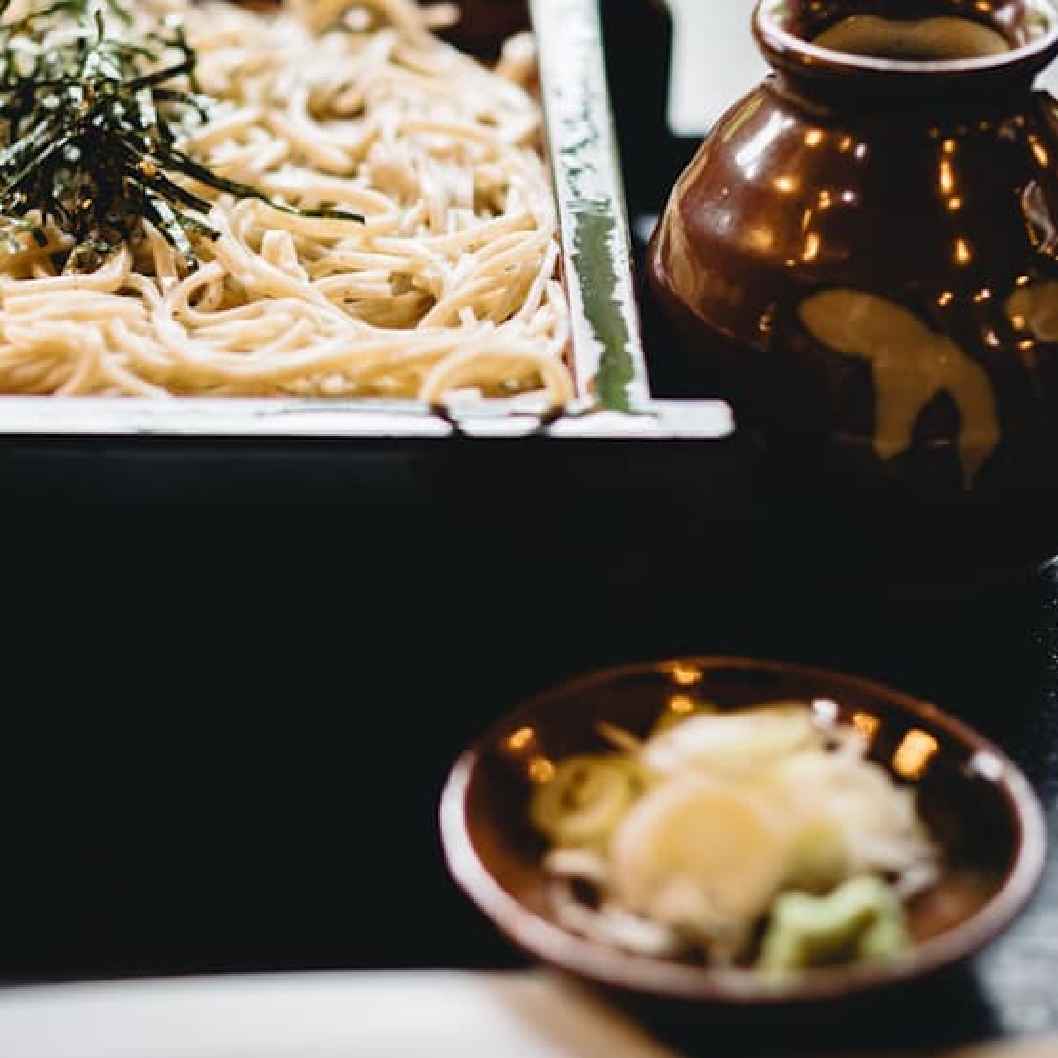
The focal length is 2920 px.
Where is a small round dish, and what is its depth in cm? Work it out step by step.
Pixel: (636, 697)
Opposite edges: (440, 812), (1043, 840)
Size in the image = sqrt((1043 - 440)**2 + (840 - 812)**2) = 604 px
True size ~ 9.5 cm
Depth = focal length * true size / size in the image = 2920 * 9.5 / 604 = 45.9 cm
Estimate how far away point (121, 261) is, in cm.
59.5
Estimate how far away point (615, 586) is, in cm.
52.3
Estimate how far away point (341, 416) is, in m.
0.512
